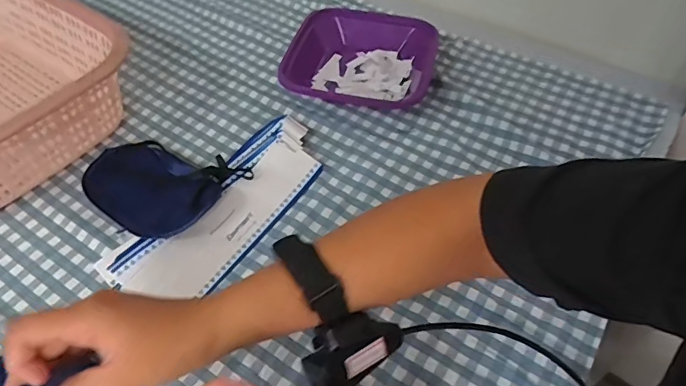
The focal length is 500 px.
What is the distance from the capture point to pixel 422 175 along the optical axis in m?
0.546

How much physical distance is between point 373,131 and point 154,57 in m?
0.328

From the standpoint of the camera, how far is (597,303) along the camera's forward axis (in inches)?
12.07

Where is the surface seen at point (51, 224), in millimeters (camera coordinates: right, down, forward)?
(-298, 32, 507)

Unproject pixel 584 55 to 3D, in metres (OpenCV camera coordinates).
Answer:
(0.325, -0.185, 0.668)

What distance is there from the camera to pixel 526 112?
0.607 m

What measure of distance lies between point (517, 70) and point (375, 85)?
189 millimetres

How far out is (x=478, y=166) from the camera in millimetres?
555

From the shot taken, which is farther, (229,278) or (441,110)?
(441,110)

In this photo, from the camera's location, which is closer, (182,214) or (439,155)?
(182,214)

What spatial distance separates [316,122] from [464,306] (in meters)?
0.277

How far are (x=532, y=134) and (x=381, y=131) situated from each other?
0.176 meters

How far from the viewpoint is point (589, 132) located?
58.7 centimetres

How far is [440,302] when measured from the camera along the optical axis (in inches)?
17.75

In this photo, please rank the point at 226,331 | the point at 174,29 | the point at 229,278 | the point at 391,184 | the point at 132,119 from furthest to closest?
the point at 174,29, the point at 132,119, the point at 391,184, the point at 229,278, the point at 226,331

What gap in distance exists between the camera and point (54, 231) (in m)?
0.501

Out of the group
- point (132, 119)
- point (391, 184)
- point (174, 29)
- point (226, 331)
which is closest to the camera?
point (226, 331)

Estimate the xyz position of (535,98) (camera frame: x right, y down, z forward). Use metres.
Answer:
(0.241, -0.118, 0.621)

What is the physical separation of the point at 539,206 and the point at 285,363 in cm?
24.2

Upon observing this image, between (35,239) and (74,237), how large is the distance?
3.9cm

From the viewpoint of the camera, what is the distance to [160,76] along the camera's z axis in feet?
2.157

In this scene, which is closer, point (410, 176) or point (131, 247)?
point (131, 247)

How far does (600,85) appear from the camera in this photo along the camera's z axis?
629 millimetres
